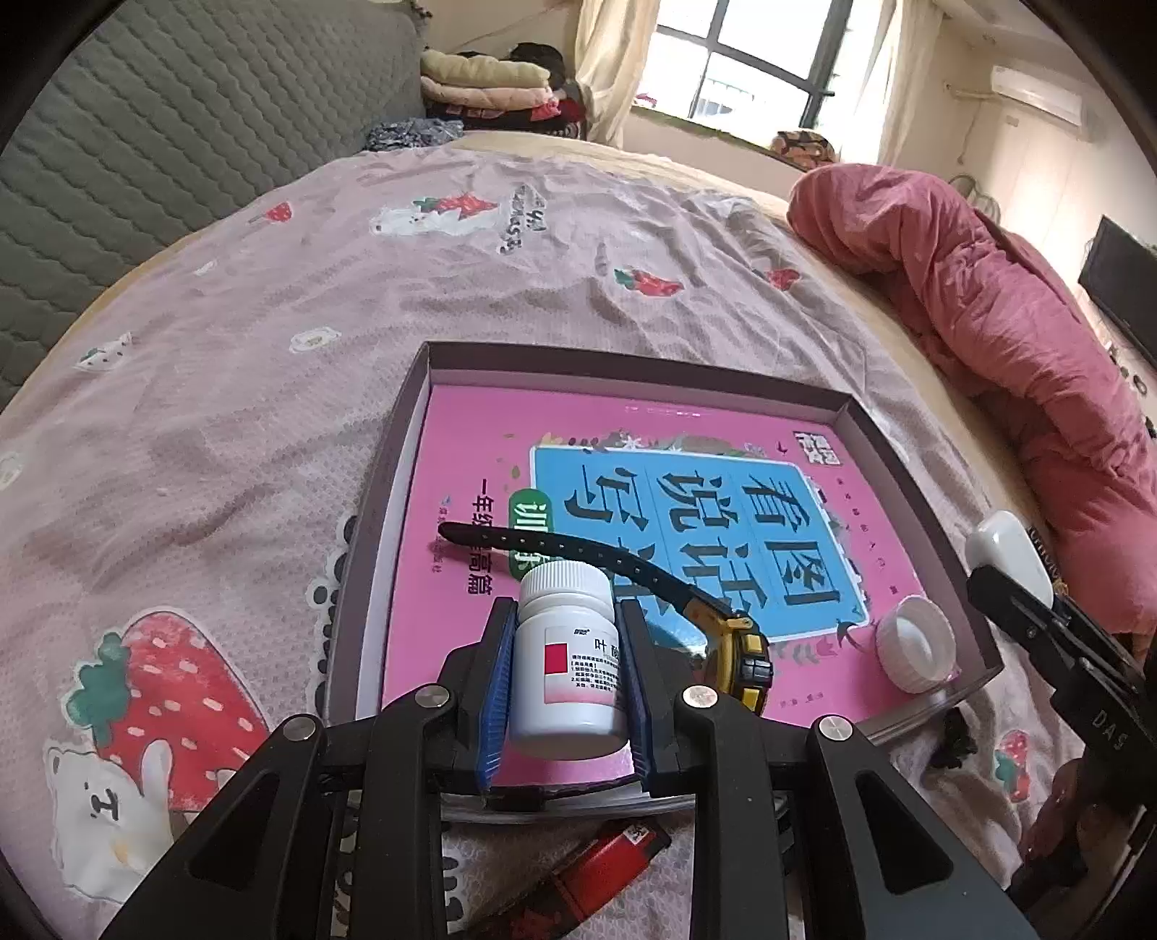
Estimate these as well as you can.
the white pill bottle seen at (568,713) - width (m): 0.024
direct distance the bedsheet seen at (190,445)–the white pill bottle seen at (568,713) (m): 0.235
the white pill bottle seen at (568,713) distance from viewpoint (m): 0.086
